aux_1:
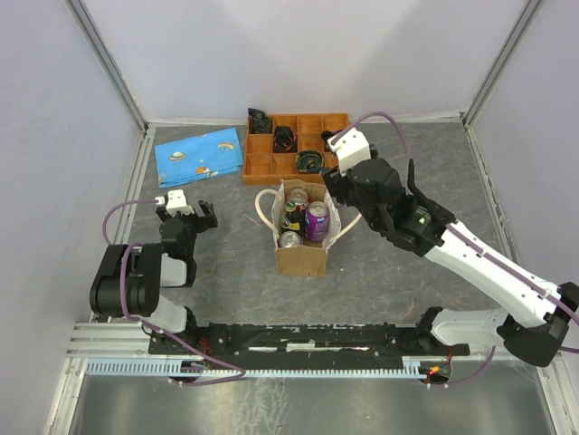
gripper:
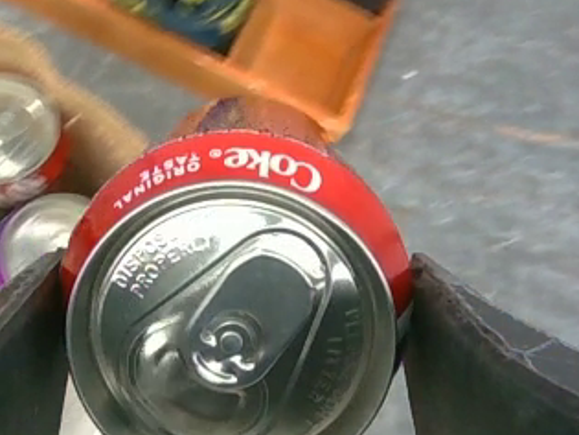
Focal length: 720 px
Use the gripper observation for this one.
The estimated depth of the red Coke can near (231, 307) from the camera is 11.6 cm.
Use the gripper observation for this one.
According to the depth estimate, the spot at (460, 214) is 53.4 cm from the camera.
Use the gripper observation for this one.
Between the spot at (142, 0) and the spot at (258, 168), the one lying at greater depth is the spot at (142, 0).
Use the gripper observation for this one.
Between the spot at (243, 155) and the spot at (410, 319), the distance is 4.4 cm.
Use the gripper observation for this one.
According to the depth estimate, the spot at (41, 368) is 11.5 cm from the camera.
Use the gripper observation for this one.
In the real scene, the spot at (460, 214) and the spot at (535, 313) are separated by 8.9 cm, point to point.
